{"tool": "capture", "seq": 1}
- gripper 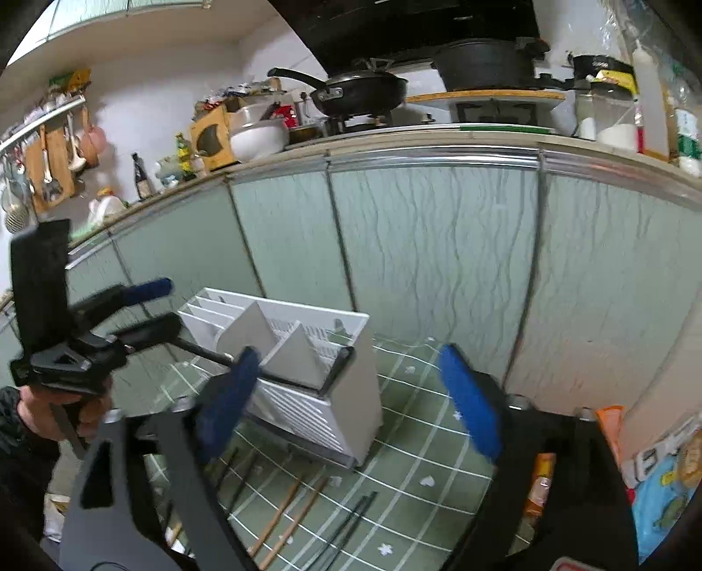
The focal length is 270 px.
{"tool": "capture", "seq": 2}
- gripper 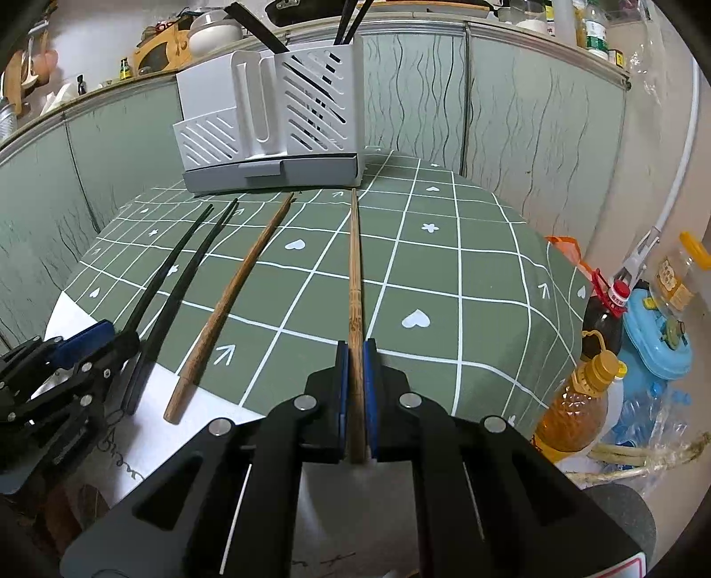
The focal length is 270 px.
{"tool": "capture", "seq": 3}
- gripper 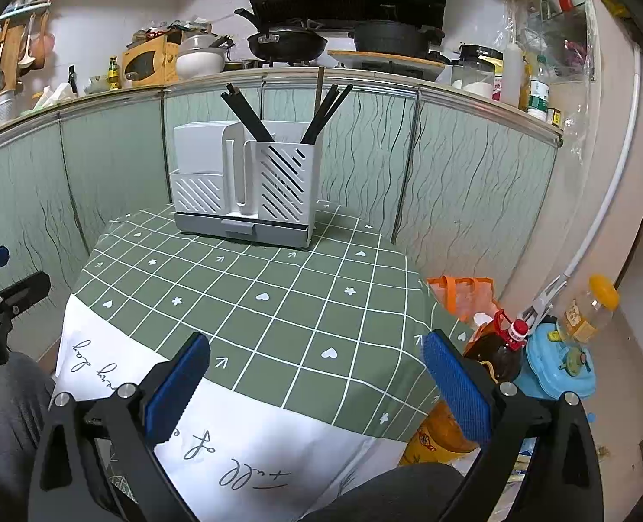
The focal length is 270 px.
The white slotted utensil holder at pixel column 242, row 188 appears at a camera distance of 37.9 centimetres.
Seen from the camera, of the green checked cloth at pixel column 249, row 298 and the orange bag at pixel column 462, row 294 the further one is the orange bag.
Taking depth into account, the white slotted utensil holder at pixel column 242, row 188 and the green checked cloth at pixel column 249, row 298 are 17.0 centimetres apart.
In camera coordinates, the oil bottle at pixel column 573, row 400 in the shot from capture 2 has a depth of 25.3 centimetres.
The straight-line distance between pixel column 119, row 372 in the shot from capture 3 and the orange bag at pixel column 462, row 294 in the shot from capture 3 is 76.0 centimetres.
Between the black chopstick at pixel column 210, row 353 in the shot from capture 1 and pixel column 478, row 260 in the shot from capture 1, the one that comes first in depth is the black chopstick at pixel column 210, row 353 in the shot from capture 1.
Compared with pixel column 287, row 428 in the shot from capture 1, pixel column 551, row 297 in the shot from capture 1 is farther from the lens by 11.8 centimetres.
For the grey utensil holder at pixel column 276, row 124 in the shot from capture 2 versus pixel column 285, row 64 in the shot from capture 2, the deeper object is the grey utensil holder at pixel column 276, row 124 in the shot from capture 2.
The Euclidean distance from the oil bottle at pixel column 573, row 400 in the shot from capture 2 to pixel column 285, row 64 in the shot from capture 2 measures 53.1 centimetres.
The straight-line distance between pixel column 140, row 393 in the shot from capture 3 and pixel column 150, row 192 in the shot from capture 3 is 106.6 centimetres.
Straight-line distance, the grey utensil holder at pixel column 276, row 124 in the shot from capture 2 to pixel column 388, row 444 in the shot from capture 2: 30.8 centimetres.
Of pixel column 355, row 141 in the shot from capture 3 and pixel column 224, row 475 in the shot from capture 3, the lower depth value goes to pixel column 224, row 475 in the shot from capture 3.
